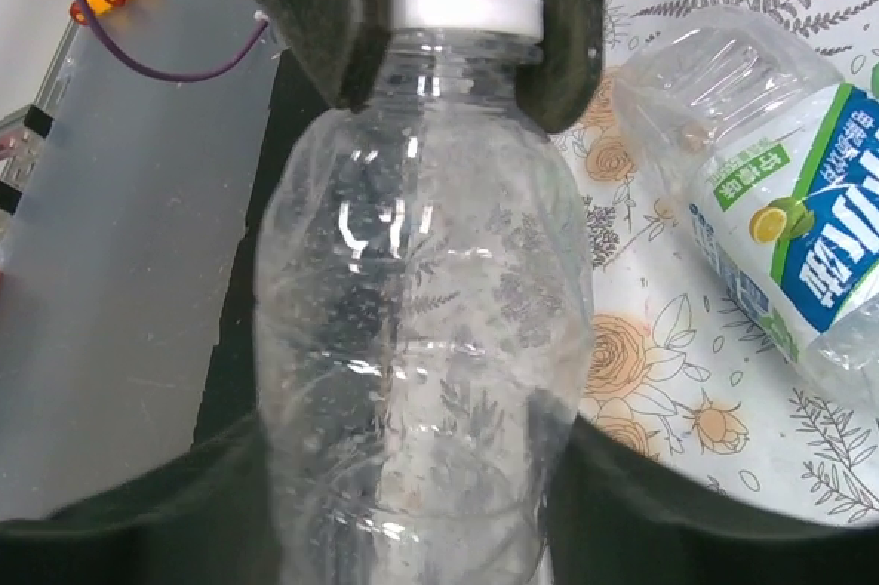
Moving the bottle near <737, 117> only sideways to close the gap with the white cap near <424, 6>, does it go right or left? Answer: left
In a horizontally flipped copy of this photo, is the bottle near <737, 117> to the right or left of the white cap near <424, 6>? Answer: left
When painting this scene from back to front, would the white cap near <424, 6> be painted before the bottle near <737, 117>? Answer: no
